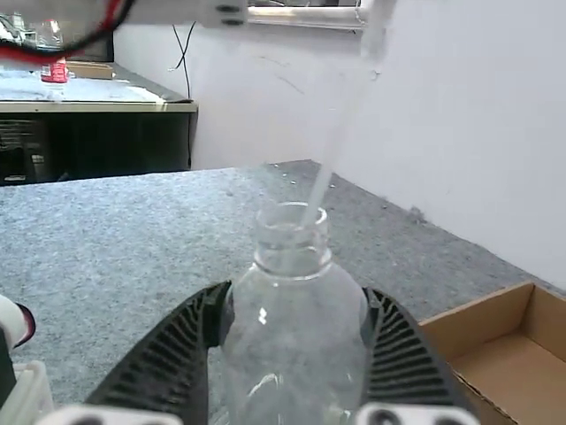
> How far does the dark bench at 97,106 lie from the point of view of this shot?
118.1 cm
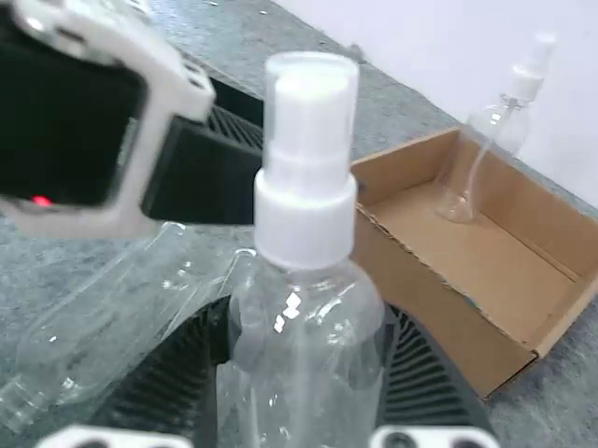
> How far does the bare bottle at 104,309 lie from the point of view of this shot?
22.6 cm
